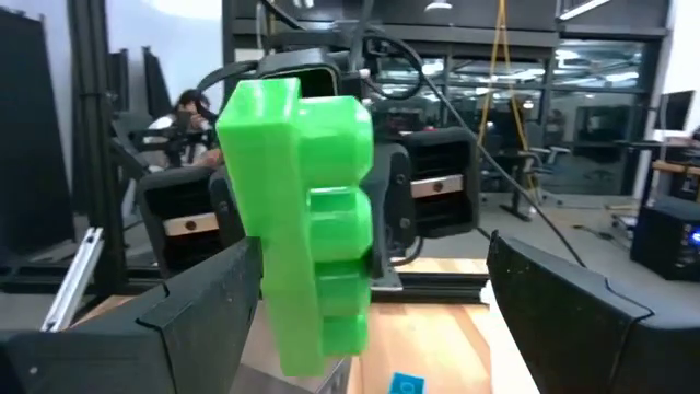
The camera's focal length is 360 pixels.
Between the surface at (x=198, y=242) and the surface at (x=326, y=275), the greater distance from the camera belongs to the surface at (x=198, y=242).
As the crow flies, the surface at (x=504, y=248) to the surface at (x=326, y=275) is 61 mm.
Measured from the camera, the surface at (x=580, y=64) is 4253 mm away.
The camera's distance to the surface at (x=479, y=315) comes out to 510 mm.
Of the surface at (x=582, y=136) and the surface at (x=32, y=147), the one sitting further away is the surface at (x=582, y=136).
